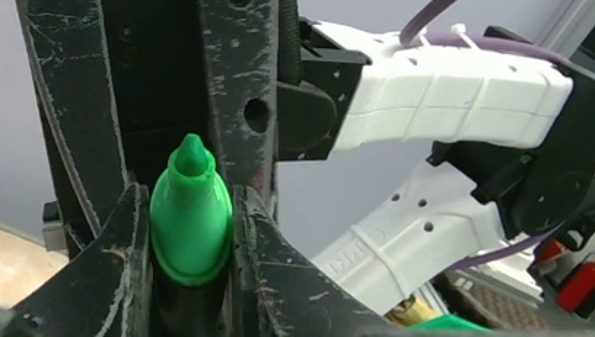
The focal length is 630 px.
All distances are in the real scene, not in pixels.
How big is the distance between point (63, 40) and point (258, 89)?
2.11 inches

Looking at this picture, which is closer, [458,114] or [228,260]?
[228,260]

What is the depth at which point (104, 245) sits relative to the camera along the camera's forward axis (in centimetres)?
10.1

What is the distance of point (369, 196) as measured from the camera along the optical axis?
32.12 inches

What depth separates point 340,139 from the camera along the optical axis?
33.8 cm

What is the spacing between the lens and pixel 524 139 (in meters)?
0.429

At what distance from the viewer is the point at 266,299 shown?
0.083m

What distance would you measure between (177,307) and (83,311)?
45 millimetres

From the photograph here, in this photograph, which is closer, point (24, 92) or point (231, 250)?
point (231, 250)

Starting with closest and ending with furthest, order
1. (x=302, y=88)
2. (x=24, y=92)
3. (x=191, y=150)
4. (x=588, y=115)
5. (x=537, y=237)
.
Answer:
(x=191, y=150) < (x=302, y=88) < (x=588, y=115) < (x=537, y=237) < (x=24, y=92)

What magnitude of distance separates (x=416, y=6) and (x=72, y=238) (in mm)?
587

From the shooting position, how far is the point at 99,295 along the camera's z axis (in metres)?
0.082

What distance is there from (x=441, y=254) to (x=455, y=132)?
0.104 m

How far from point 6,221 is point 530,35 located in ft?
2.128

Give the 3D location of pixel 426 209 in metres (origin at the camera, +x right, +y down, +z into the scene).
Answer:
(0.088, 0.028, 0.467)

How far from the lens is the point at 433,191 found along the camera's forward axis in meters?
0.473

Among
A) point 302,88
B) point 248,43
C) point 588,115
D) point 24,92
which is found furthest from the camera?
point 24,92

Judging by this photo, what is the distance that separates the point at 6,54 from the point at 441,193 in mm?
474

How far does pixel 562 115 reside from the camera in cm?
42.8

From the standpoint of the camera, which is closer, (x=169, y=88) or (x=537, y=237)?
(x=169, y=88)

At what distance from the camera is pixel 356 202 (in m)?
0.817

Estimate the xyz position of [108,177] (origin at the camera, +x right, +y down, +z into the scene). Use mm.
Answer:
(-49, 2, 160)

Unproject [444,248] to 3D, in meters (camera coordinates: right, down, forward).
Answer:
(0.099, 0.055, 0.463)
